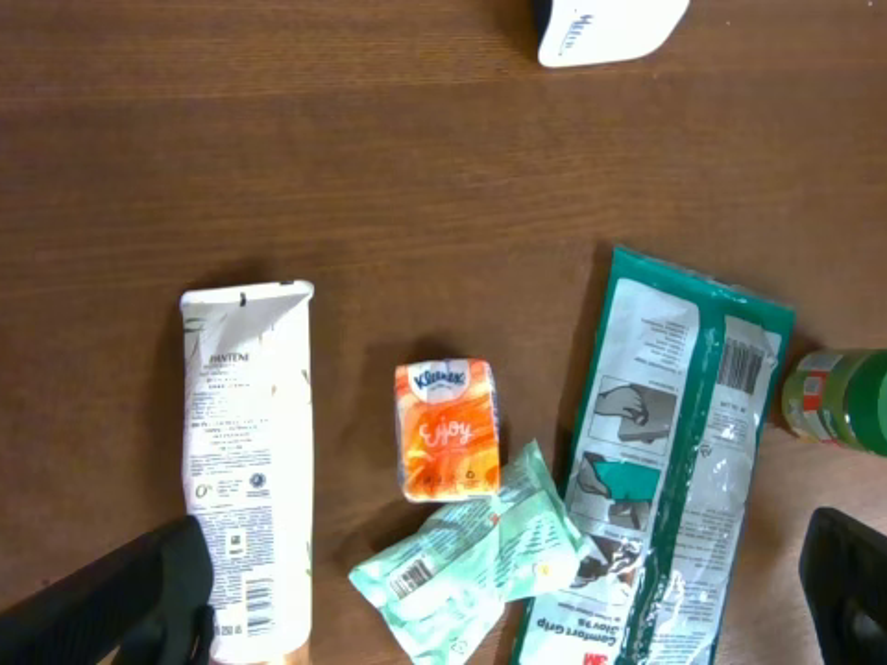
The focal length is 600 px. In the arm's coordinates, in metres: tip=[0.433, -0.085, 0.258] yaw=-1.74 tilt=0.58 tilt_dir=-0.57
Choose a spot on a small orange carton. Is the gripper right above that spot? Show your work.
Small orange carton: pixel (448, 425)
Where the gripper would land: (398, 424)
Error right in the image ≈ 0.025 m
Error up in the image ≈ 0.000 m
Image right, in the arm's axes = (cos(yaw), sin(yaw)) = (cos(-1.74), sin(-1.74)) = (-0.168, -0.986)
Image up, in the arm's axes = (-sin(yaw), cos(yaw)) = (0.986, -0.168)
Move = error right · image right + error up · image up = 0.025 · (-0.168, -0.986) + 0.000 · (0.986, -0.168) = (-0.004, -0.025) m
New position = tip + move = (0.433, -0.085) + (-0.004, -0.025) = (0.429, -0.110) m
Length of the move = √((-0.004)² + (-0.025)²) = 0.025 m
Lined up (within 0.02 m)? 0.025 ≥ 0.02, so no
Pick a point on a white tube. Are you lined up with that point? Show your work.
White tube: pixel (246, 322)
Where the gripper would land: (398, 424)
Error right in the image ≈ -0.080 m
Error up in the image ≈ 0.054 m
Image right, in the arm's axes = (cos(yaw), sin(yaw)) = (cos(-1.74), sin(-1.74)) = (-0.168, -0.986)
Image up, in the arm's axes = (-sin(yaw), cos(yaw)) = (0.986, -0.168)
Move = error right · image right + error up · image up = -0.080 · (-0.168, -0.986) + 0.054 · (0.986, -0.168) = (0.067, 0.070) m
New position = tip + move = (0.433, -0.085) + (0.067, 0.070) = (0.500, -0.015) m
Length of the move = √(0.067² + 0.070²) = 0.097 m
Lined up (within 0.02 m)? 0.097 ≥ 0.02, so no
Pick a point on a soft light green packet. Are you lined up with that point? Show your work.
Soft light green packet: pixel (494, 553)
Where the gripper would land: (398, 424)
Error right in the image ≈ 0.053 m
Error up in the image ≈ -0.070 m
Image right, in the arm's axes = (cos(yaw), sin(yaw)) = (cos(-1.74), sin(-1.74)) = (-0.168, -0.986)
Image up, in the arm's axes = (-sin(yaw), cos(yaw)) = (0.986, -0.168)
Move = error right · image right + error up · image up = 0.053 · (-0.168, -0.986) + (-0.070) · (0.986, -0.168) = (-0.078, -0.040) m
New position = tip + move = (0.433, -0.085) + (-0.078, -0.040) = (0.355, -0.125) m
Length of the move = √((-0.078)² + (-0.040)²) = 0.088 m
Lined up (within 0.02 m)? 0.088 ≥ 0.02, so no
